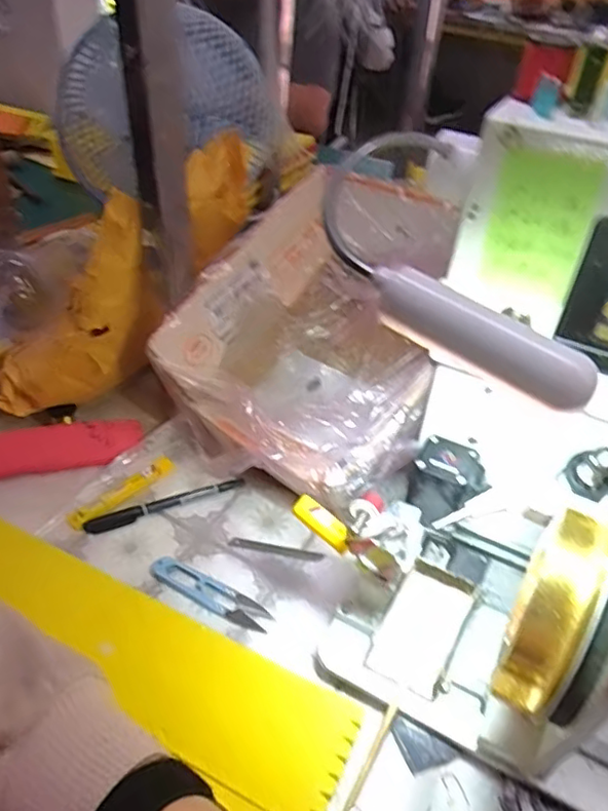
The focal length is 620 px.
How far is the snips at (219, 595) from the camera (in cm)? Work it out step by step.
Edges: (150, 568), (265, 629)
Actual size parallel to the image plane: about 9.9 cm
Apparent size = sqrt((265 - 150)^2 + (629 - 568)^2) = 130 px
Distance from the camera = focal length * actual size / apparent size = 620 * 9.9 / 130 = 47.2 cm
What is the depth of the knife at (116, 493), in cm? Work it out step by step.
Edges: (70, 526), (172, 462)
Actual size parallel to the image plane: about 10.6 cm
Apparent size = sqrt((172 - 70)^2 + (526 - 462)^2) = 120 px
Distance from the camera = focal length * actual size / apparent size = 620 * 10.6 / 120 = 54.8 cm
